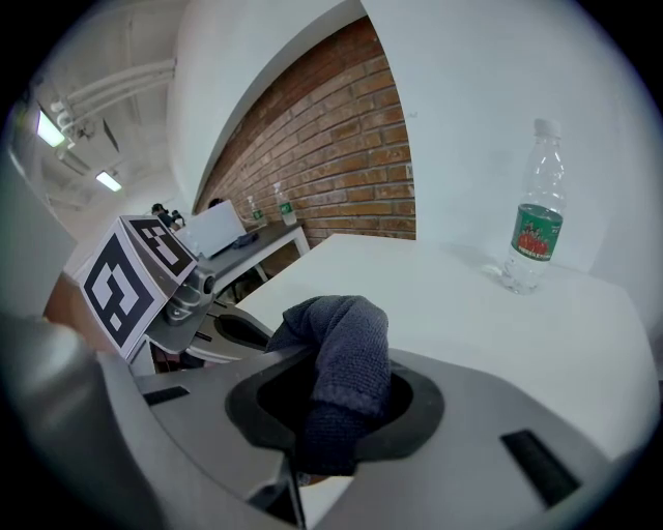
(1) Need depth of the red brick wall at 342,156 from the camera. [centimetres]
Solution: 50.3 centimetres
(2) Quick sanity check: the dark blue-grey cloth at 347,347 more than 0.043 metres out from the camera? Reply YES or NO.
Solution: YES
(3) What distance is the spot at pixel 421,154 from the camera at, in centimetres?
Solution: 23.2 centimetres
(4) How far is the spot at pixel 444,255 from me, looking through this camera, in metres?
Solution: 0.267 metres
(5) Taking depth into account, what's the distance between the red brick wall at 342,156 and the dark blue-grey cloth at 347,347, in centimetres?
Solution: 61.0 centimetres
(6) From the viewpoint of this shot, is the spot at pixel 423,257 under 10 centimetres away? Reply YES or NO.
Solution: NO
